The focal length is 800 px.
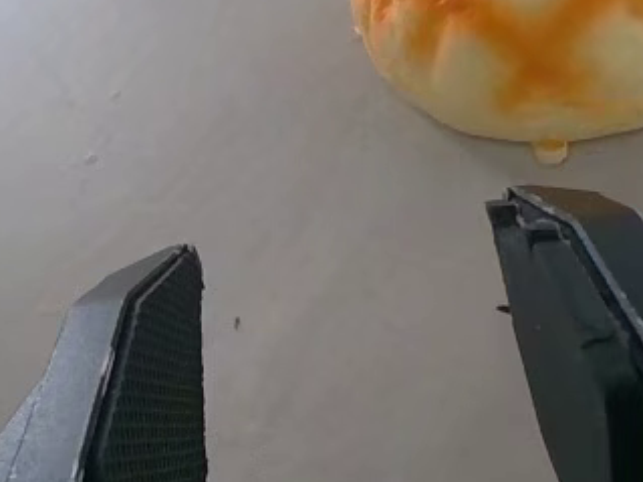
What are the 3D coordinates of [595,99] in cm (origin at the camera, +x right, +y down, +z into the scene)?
(5.5, -2.8, 16.1)

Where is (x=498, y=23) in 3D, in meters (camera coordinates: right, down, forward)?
(0.035, -0.043, 0.158)

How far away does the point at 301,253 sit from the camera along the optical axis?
6.89 inches

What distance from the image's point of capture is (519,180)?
6.85 inches

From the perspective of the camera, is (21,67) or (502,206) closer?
(502,206)

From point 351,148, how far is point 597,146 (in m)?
0.054

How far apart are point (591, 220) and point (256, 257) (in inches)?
4.15

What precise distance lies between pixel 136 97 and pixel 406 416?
0.384 feet

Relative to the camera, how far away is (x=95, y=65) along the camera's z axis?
0.226m

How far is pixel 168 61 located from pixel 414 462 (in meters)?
0.132

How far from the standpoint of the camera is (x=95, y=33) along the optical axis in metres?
0.236

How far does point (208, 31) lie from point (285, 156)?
2.23 inches

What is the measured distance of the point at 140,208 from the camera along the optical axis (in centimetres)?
19.1

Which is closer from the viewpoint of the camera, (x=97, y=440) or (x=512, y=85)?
(x=97, y=440)

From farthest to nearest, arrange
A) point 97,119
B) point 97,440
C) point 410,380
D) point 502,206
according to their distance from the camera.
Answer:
1. point 97,119
2. point 410,380
3. point 502,206
4. point 97,440

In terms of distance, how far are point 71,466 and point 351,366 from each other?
0.323ft

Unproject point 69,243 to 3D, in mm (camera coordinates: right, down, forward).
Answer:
(-61, 0, 190)

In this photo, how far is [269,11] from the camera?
0.732ft

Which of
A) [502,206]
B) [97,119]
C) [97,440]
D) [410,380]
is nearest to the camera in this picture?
[97,440]

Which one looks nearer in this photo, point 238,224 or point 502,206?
point 502,206

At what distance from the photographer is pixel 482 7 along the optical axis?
159 mm

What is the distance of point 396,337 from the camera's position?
0.159m

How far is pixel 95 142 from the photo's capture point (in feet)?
0.680
